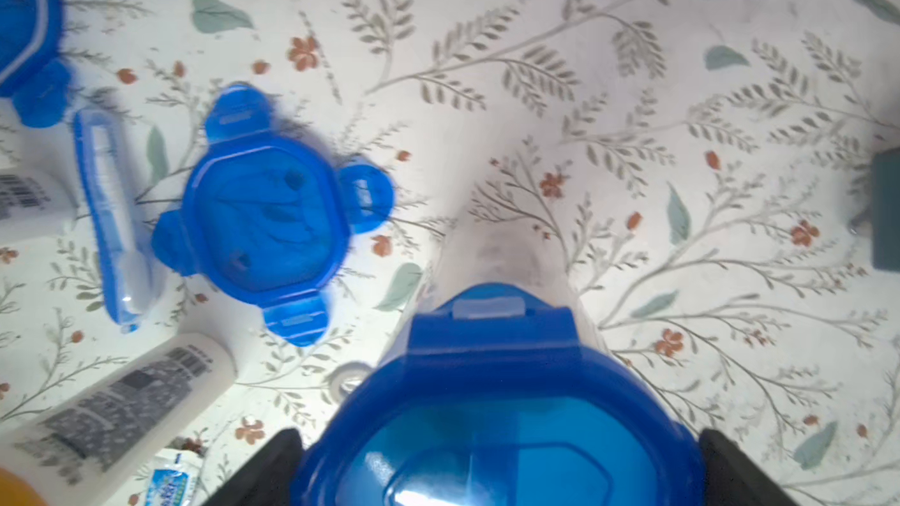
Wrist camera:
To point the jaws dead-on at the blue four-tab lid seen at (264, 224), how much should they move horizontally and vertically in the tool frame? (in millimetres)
left: 129 mm / down: 21 mm

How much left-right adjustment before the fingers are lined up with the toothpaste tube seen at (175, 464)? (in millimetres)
left: 190 mm

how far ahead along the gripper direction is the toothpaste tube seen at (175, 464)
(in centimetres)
around 9.7 cm

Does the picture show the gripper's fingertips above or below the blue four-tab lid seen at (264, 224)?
below

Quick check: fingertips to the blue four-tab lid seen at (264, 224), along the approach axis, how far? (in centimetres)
around 14.0 cm

